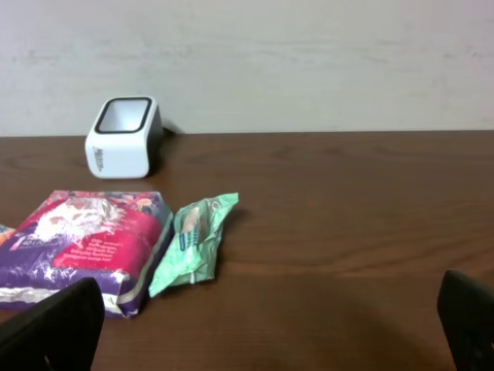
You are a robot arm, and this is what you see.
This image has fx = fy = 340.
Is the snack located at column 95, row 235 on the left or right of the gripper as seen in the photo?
left
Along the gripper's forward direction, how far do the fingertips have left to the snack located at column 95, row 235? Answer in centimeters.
16.3
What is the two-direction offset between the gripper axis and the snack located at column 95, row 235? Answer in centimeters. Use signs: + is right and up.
(-14.3, -8.4)
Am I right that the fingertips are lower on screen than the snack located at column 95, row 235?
yes
